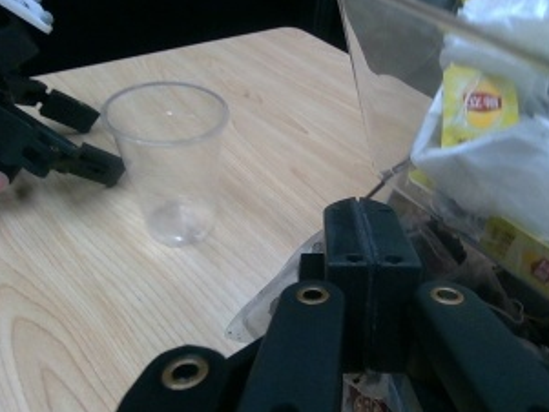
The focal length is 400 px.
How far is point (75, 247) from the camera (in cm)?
26.4
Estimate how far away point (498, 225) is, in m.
0.110
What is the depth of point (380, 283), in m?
0.081
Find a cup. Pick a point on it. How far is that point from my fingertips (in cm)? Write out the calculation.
Where the fingertips would meet: at (348, 237), depth: about 11.2 cm
Cup: at (166, 155), depth: about 21.7 cm
Ahead = object depth - fingertip depth = 21.7 - 11.2 = 10.5 cm
Right of the fingertips: about -9.1 cm
Down from the fingertips: about -3.9 cm
Total distance = sqrt(ahead^2 + right^2 + down^2) = sqrt(10.5^2 + (-9.1)^2 + (-3.9)^2) = 14.4 cm
